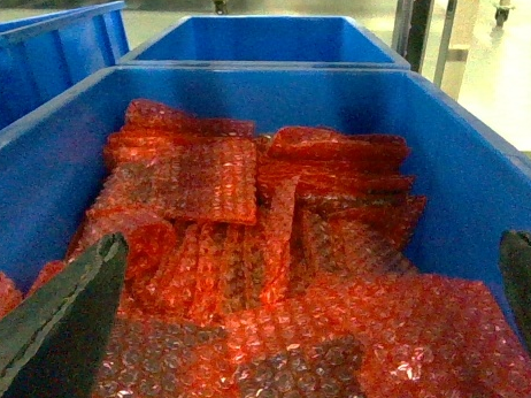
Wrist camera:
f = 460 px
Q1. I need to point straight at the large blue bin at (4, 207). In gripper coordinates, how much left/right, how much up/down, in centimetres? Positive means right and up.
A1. (-18.4, -11.4)

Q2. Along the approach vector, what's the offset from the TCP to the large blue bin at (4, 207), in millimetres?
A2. 159

